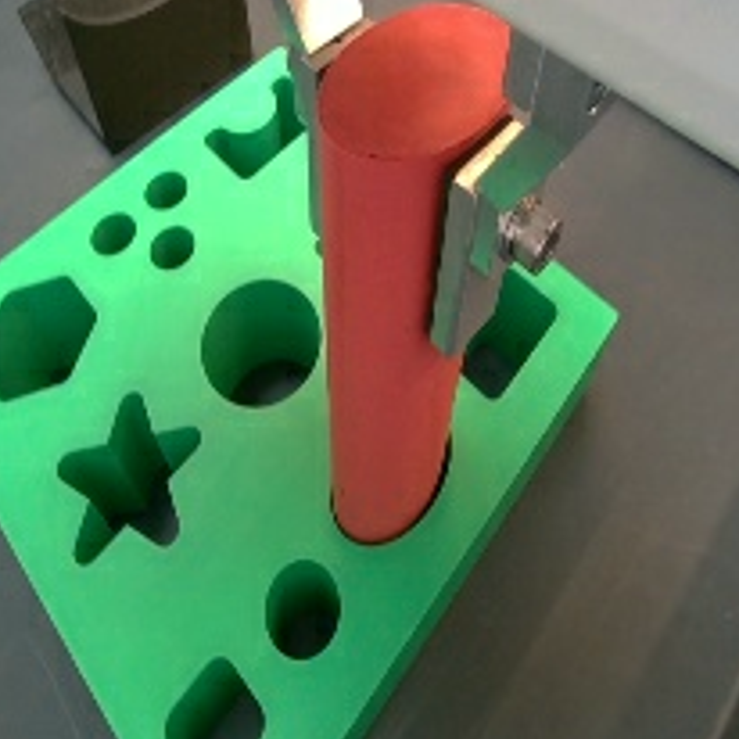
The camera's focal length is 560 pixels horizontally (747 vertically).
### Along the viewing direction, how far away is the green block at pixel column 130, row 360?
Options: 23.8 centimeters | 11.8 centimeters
23.8 centimeters

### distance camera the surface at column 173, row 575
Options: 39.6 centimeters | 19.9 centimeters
19.9 centimeters

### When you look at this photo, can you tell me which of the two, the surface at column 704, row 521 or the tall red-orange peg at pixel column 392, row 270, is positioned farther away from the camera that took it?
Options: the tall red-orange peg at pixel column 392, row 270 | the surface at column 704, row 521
the surface at column 704, row 521

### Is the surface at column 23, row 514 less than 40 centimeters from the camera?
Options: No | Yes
Yes

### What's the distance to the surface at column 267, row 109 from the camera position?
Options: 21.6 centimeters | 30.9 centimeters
30.9 centimeters

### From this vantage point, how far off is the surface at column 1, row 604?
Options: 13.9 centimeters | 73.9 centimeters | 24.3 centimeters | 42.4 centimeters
24.3 centimeters

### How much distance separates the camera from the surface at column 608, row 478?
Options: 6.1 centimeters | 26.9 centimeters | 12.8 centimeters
26.9 centimeters

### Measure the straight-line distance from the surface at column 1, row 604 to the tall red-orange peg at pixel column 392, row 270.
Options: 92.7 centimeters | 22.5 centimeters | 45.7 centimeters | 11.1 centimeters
22.5 centimeters

